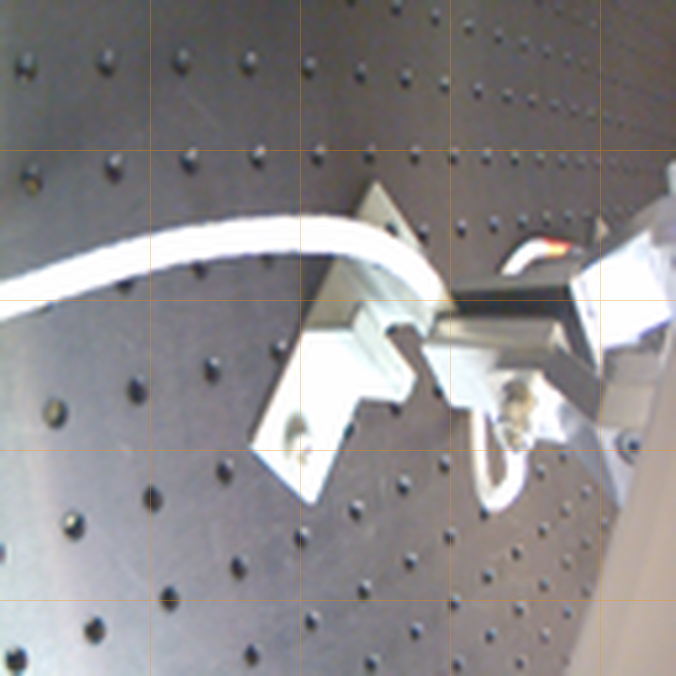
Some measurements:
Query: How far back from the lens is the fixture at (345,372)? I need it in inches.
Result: approx. 7.6 inches
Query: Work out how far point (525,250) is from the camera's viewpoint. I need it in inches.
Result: approx. 10.5 inches
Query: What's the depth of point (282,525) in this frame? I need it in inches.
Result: approx. 7.2 inches
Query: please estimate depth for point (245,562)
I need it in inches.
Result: approx. 6.9 inches
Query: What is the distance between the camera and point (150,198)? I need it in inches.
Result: approx. 6.3 inches
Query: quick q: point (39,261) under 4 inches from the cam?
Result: no
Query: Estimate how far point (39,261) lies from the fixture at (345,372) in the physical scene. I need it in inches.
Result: approx. 4.1 inches
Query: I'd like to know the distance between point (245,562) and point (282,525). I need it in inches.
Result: approx. 0.6 inches
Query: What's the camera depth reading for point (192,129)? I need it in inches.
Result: approx. 6.6 inches
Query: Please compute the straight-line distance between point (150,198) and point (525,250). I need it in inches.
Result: approx. 7.3 inches
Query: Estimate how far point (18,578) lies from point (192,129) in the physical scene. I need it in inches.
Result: approx. 4.5 inches
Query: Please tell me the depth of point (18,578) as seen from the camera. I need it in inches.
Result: approx. 5.2 inches
